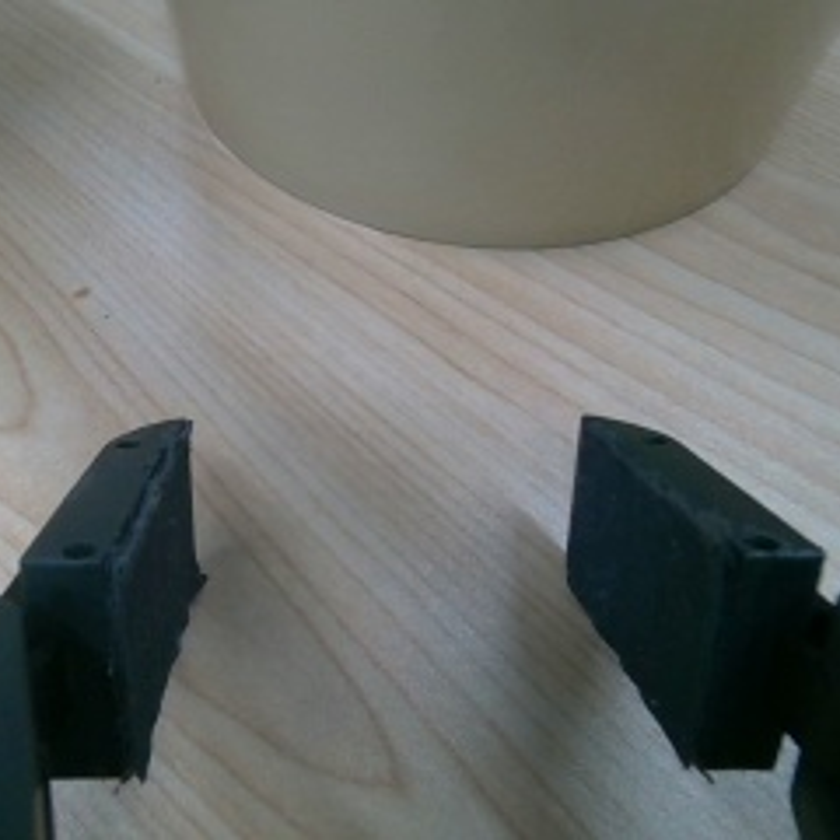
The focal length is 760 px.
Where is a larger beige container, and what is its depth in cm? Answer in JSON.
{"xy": [467, 120], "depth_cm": 11.9}
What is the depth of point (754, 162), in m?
0.15
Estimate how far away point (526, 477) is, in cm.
11.6
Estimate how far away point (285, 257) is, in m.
0.14
